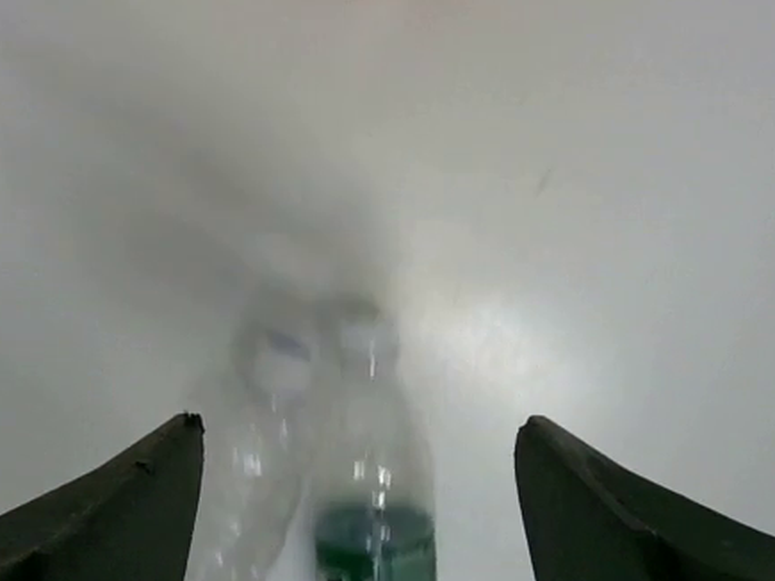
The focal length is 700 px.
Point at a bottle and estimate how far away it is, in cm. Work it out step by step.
Pixel: (371, 483)
Edge pixels: (313, 527), (431, 521)
Span in pixels = sqrt((431 - 313)^2 + (527 - 521)^2) = 118 px
Actual span ≈ 6.0 cm
Distance from the camera = focal length * actual span / span in pixels = 700 * 6.0 / 118 = 35.6 cm
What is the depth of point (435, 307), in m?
0.366
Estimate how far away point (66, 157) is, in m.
0.345
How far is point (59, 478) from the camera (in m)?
0.373
